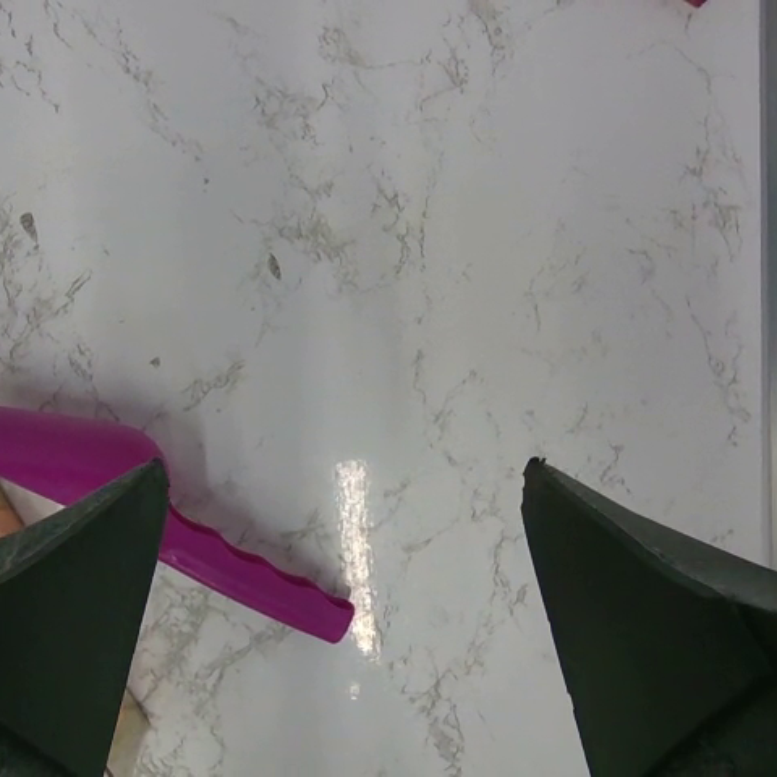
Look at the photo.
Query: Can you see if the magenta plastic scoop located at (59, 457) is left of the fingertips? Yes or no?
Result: Yes
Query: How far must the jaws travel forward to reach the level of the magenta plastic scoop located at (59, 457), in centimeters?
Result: 8.2 cm
